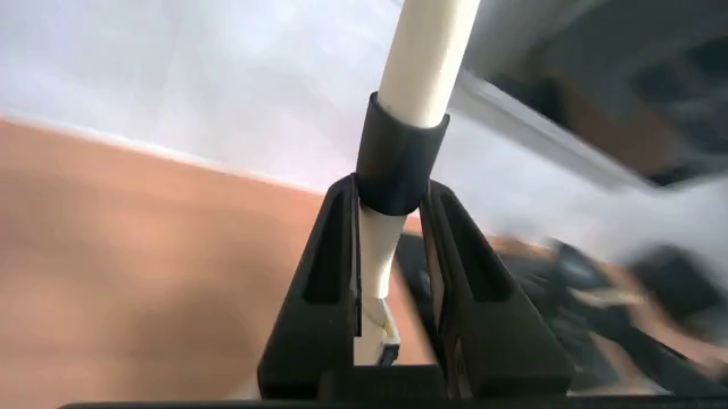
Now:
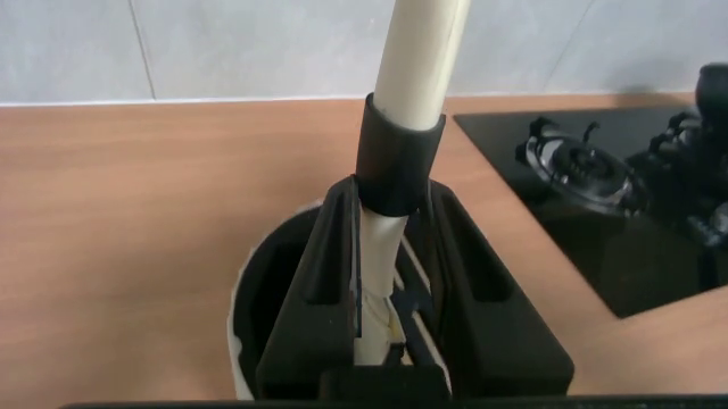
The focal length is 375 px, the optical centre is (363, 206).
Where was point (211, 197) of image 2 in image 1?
[170, 259]
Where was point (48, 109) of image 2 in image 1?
[20, 126]
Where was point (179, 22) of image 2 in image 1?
[183, 91]
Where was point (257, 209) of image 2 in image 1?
[210, 280]
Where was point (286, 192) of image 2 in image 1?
[236, 267]
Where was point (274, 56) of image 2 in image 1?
[254, 137]
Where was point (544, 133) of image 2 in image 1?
hidden
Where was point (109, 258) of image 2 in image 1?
[67, 306]
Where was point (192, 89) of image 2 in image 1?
[169, 141]
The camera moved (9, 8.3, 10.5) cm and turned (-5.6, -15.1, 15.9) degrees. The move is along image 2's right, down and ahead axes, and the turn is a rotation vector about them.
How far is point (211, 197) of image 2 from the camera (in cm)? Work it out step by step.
In image 1: (170, 259)
Lens distortion: small
Without the rotation = (170, 259) rotated by (5.6, 15.1, -15.9) degrees = (297, 252)
Disparity in x = 297 - 211 = 86 px
Pixels from centre = 297 - 363 = -66 px
Depth = (focal length · move right - pixels from centre · move ahead) / disparity = (375 · 9 - (-66) · 10.5) / 86 = (3375 - (-693)) / 86 = 4068 / 86 = 47.3 cm
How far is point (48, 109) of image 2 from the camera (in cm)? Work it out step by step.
In image 1: (20, 126)
Lens distortion: small
Without the rotation = (20, 126) rotated by (5.6, 15.1, -15.9) degrees = (154, 175)
Disparity in x = 154 - 48 = 106 px
Pixels from centre = 154 - 363 = -209 px
Depth = (focal length · move right - pixels from centre · move ahead) / disparity = (375 · 9 - (-209) · 10.5) / 106 = (3375 - (-2194.5)) / 106 = 5569.5 / 106 = 52.5 cm
